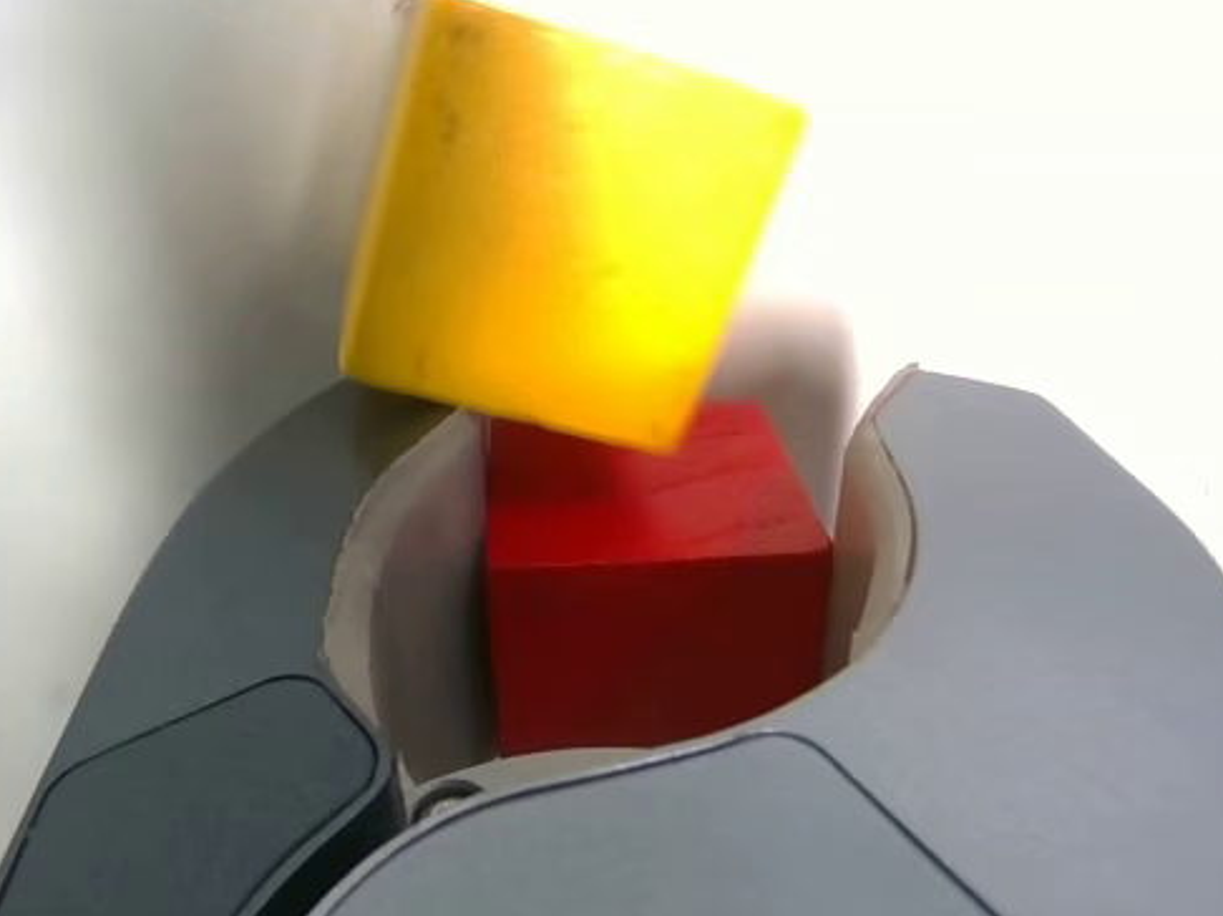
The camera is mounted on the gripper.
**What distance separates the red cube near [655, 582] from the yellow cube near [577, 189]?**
1.7 in

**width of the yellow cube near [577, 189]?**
1.6 in

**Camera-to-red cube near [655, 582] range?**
4.3 in

